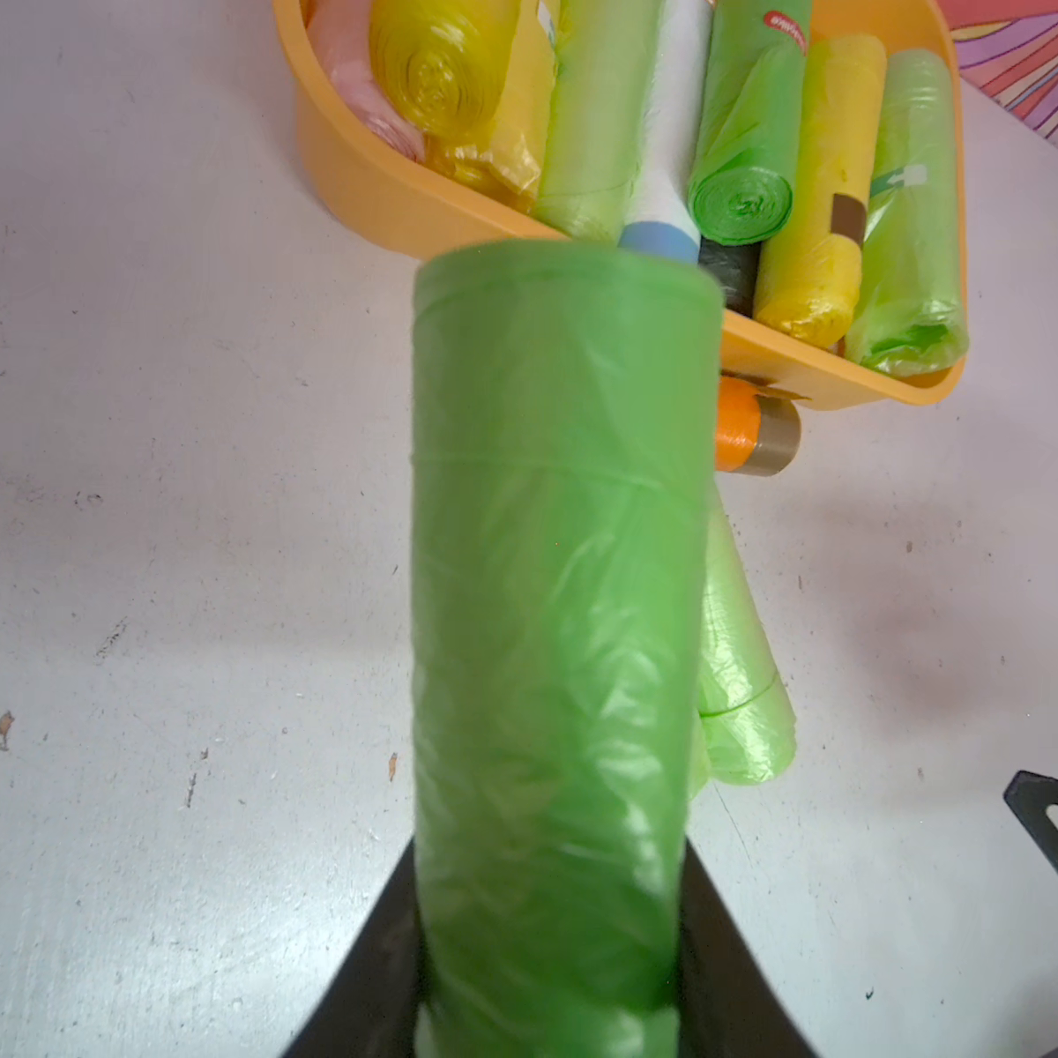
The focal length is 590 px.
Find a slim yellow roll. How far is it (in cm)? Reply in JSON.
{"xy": [438, 41], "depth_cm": 17.6}
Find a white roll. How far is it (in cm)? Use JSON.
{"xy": [662, 229], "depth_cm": 26.4}
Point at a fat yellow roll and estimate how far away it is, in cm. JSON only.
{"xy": [491, 160], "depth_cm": 21.6}
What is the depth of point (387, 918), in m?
0.073
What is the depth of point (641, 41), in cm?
26.0
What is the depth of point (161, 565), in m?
0.203
